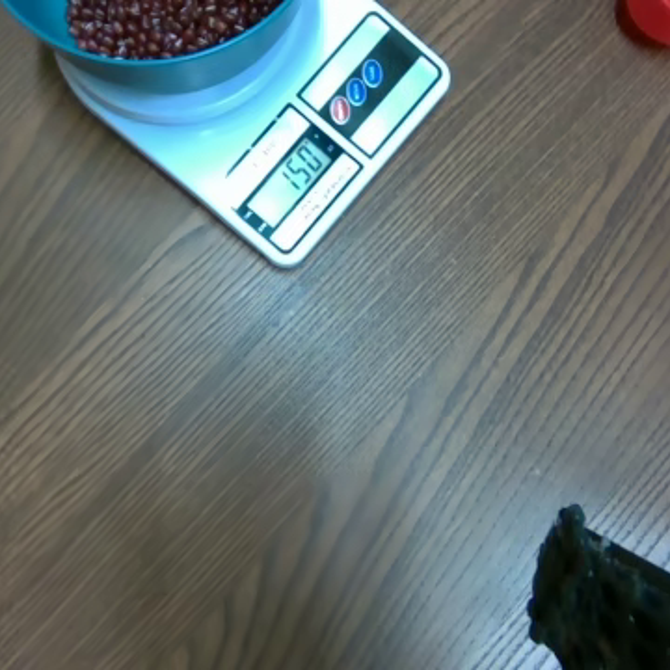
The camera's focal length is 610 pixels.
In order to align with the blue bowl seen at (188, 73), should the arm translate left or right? Left for the blue bowl seen at (188, 73).
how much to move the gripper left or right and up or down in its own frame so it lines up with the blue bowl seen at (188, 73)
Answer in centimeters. Go 3 cm left and 6 cm up.
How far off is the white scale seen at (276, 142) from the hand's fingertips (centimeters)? Roughly 28 cm.
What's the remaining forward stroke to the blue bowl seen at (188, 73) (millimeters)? Approximately 235 mm.
